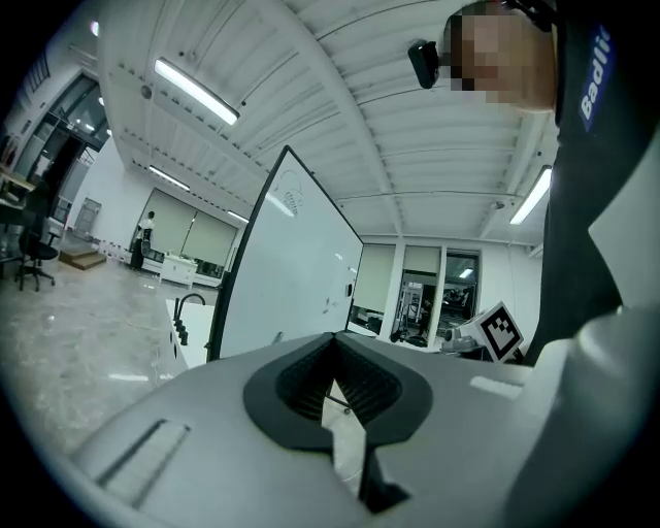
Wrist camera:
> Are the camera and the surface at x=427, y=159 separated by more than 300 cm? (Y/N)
N
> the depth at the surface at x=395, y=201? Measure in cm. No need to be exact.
250 cm
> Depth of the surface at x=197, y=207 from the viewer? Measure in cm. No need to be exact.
378 cm
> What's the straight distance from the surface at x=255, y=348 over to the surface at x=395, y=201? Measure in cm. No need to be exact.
276 cm
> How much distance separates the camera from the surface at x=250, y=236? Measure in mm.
503 mm
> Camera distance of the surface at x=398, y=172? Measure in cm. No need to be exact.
191 cm
